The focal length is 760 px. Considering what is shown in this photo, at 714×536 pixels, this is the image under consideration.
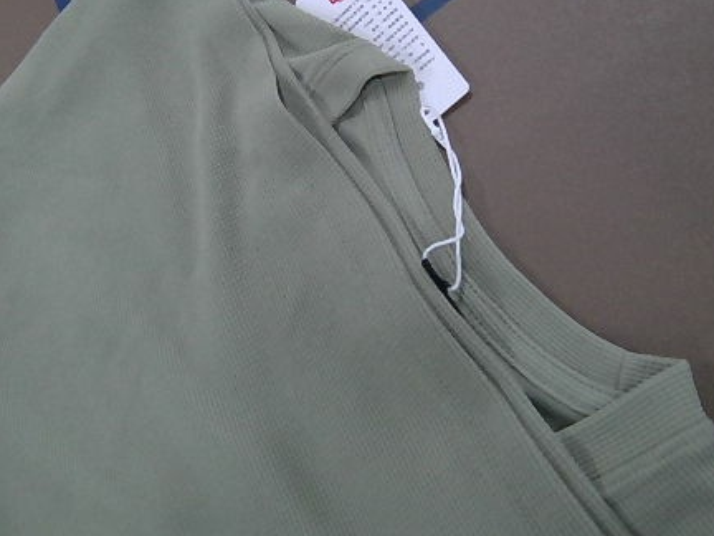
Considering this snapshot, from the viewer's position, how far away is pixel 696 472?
0.783 feet

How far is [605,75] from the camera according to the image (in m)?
0.287

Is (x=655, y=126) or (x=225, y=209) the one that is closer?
(x=655, y=126)

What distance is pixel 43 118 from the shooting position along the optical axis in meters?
0.428

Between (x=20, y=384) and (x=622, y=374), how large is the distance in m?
0.286

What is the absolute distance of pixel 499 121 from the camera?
0.303 metres

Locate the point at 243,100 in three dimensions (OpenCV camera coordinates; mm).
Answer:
(-54, -80, 360)

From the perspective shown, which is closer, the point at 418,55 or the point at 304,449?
the point at 304,449

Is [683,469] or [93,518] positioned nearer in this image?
[683,469]

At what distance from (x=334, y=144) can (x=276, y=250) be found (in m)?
0.052

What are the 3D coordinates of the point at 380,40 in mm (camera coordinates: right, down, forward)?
(11, -102, 338)

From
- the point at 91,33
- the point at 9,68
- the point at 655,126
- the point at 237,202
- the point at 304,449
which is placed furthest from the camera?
the point at 9,68

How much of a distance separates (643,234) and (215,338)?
180 millimetres

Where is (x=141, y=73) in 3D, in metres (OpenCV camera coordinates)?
(-0.115, -0.103, 0.400)

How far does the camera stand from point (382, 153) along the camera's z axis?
1.057 ft

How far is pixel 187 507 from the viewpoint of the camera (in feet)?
1.060

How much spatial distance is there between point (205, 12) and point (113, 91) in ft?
0.222

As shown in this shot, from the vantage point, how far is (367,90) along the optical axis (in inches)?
13.04

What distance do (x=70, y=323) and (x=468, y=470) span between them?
0.701 ft

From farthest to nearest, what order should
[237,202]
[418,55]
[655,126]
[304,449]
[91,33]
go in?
[91,33] → [237,202] → [418,55] → [304,449] → [655,126]

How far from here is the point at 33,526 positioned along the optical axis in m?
0.358

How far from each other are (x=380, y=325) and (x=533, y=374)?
2.39 inches

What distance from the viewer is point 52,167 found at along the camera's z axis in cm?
41.4
